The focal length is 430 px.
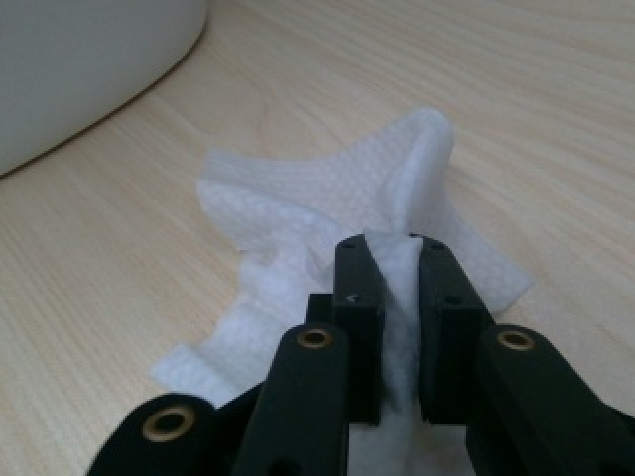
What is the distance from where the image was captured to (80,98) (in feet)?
0.522

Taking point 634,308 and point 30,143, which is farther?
point 30,143

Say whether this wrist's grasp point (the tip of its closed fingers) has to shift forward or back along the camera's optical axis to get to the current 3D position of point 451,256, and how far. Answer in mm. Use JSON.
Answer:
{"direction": "back", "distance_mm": 23}

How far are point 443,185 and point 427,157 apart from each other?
1.1cm

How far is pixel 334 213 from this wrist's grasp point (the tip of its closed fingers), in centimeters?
1.9

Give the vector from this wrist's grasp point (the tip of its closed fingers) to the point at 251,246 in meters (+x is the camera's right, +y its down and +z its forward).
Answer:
(-0.034, -0.004, 0.003)

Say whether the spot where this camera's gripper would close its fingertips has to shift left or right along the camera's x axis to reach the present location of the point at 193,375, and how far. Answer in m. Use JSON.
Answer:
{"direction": "left", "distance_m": 0.042}

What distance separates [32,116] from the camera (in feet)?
0.502

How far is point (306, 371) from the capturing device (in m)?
0.062

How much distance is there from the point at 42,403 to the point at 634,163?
0.603ft

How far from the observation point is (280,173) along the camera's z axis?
0.134 meters

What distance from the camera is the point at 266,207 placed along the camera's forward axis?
0.370ft

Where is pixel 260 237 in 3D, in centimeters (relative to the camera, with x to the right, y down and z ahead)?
(-1.4, 0.0, 11.3)

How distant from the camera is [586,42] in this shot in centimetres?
15.3

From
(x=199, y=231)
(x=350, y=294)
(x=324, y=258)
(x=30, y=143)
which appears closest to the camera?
(x=350, y=294)

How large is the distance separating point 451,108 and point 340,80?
0.044 meters

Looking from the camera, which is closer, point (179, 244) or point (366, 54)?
point (179, 244)

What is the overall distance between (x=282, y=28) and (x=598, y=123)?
0.422 ft

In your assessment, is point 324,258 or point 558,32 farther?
point 558,32

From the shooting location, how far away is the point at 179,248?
0.138m

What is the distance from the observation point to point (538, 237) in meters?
0.119

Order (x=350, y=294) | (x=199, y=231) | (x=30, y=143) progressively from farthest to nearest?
1. (x=30, y=143)
2. (x=199, y=231)
3. (x=350, y=294)

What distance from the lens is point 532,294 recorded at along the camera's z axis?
108 mm

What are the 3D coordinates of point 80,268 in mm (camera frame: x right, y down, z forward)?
(-74, 10, 140)

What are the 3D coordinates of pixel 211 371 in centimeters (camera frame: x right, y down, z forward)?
(-2.2, 2.8, 9.1)

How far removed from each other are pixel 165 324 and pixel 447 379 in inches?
3.31

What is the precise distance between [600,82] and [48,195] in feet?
0.649
